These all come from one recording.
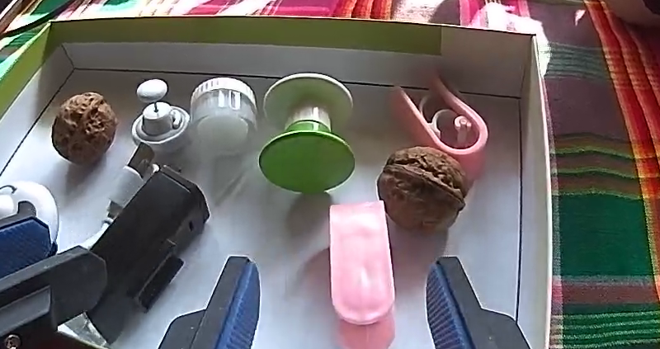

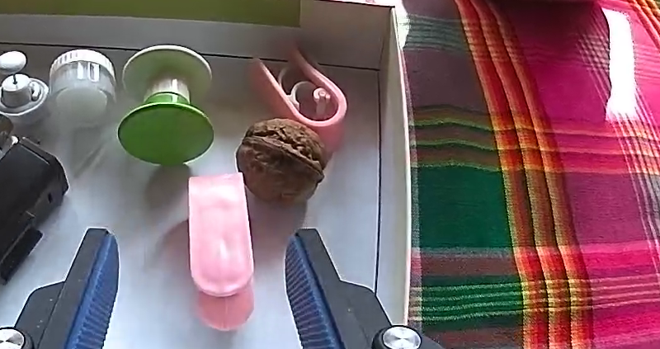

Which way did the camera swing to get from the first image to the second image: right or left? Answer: Right.
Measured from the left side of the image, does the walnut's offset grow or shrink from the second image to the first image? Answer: Grow.
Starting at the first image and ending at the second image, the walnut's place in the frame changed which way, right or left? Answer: Left.
